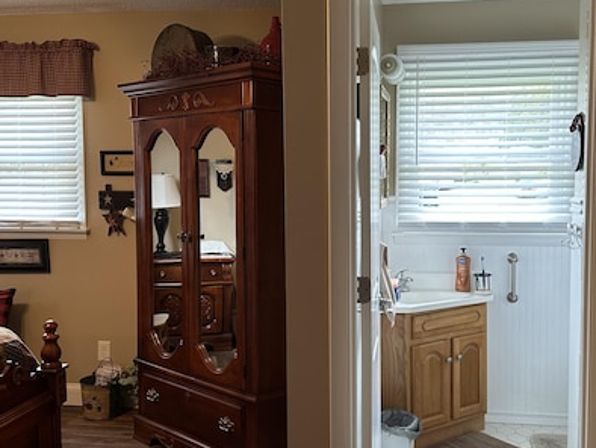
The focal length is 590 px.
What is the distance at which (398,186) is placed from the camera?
3510mm

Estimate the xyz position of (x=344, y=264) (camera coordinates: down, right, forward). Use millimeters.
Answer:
(122, 142, 1779)

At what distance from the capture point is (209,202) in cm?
287

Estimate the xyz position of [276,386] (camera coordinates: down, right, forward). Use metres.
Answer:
(0.76, -0.10, 2.76)

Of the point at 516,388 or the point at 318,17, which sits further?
the point at 516,388

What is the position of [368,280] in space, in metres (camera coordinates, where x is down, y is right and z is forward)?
(0.18, 0.22, 1.84)

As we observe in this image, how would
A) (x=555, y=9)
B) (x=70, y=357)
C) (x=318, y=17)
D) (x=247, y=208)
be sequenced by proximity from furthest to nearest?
(x=70, y=357) → (x=555, y=9) → (x=247, y=208) → (x=318, y=17)

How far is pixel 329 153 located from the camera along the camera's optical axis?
1776mm

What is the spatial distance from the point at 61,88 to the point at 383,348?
248 cm

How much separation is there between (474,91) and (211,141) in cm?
157

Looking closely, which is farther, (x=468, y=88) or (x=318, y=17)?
(x=468, y=88)

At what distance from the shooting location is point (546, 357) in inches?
132

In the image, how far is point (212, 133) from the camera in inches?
112

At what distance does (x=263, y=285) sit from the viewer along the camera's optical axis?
2.73 metres

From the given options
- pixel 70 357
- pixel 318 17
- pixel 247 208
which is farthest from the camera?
pixel 70 357

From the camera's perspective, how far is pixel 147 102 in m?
3.15

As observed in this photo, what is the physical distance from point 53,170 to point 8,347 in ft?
5.41

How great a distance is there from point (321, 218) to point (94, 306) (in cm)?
251

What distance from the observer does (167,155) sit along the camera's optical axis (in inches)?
120

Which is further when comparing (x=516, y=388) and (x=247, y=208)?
(x=516, y=388)

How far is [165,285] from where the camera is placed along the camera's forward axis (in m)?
3.11

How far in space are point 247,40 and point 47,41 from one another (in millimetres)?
1226

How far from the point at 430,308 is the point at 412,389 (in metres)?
0.44
